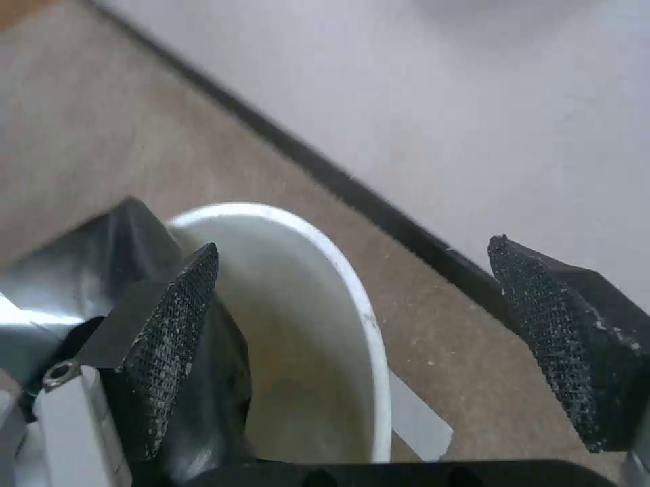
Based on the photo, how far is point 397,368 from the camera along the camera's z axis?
478 millimetres

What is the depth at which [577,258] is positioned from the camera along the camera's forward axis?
1.185 ft

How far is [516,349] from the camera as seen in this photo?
1.521 ft

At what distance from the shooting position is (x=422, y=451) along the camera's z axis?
408 millimetres

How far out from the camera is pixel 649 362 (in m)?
0.07
